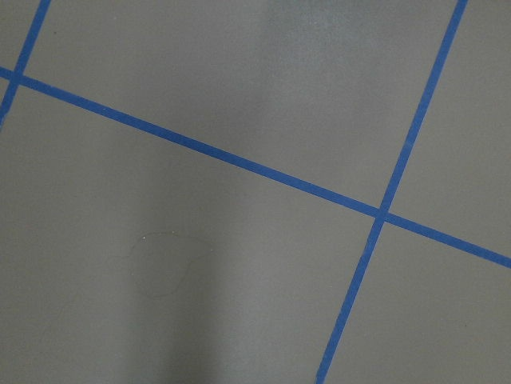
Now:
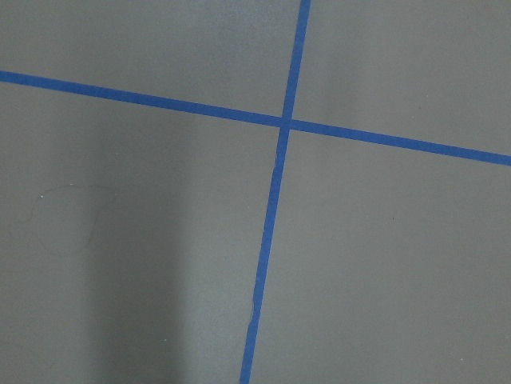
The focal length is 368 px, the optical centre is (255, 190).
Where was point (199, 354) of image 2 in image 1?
out of view
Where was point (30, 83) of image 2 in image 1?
[156, 133]
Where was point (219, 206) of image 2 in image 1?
[303, 279]
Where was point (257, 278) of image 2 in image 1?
[324, 355]
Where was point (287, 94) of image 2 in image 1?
[388, 187]
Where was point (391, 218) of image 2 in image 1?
[464, 324]
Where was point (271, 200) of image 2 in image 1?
[353, 284]
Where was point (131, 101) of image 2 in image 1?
[243, 167]
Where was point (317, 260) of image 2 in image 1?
[385, 350]
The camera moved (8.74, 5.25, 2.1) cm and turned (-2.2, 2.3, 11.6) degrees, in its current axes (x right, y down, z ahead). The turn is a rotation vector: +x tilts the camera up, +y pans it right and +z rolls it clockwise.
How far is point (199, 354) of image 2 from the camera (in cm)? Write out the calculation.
Match in image 1: out of view, so can't triangulate
Depth by eye ≈ 37.7 cm
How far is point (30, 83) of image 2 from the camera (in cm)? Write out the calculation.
Match in image 1: (156, 133)
Lens distortion: small
Corrected for the turn = (156, 133) rotated by (2.2, -2.3, -11.6) degrees = (128, 141)
Parallax in x = 128 - 30 = 98 px
Pixels from centre = 128 - 255 = -127 px
Depth = (focal length · move right - pixels from centre · move ahead) / parallax = (368 · 8.74 - (-127) · 2.1) / 98 = (3216.32 - (-266.7)) / 98 = 3483.02 / 98 = 35.5 cm
